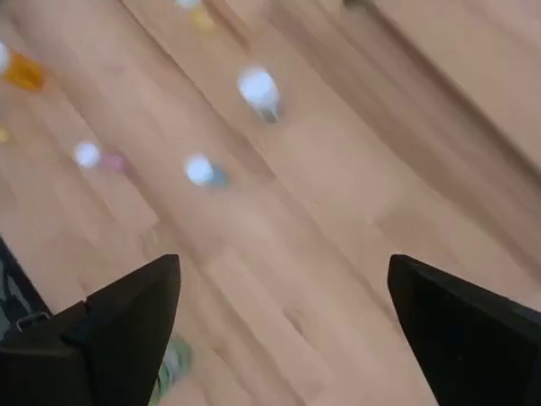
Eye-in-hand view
Give an estimate of the distance between the surface at (488, 247) and the surface at (215, 253).
[A] 288 mm
[B] 198 mm
[A]
Taking depth into account, what's the distance between the surface at (414, 84) and the surface at (54, 133)?
[A] 783 mm
[B] 447 mm
[C] 255 mm
[B]
please estimate depth for the surface at (414, 84)
[A] 398 mm
[B] 279 mm
[A]
From where this photo was taken, how far away is the surface at (488, 247)?
[A] 377 mm
[B] 783 mm
[A]
What is the depth value of the surface at (54, 177)?
[A] 671 mm
[B] 467 mm
[B]
How far off is the surface at (54, 177) from the surface at (417, 215)?
[A] 842 mm
[B] 238 mm
[C] 1584 mm
[D] 447 mm
[D]
Please determine whether the surface at (54, 133) is closer to the camera than the surface at (417, 215).
[A] Yes
[B] No
[B]
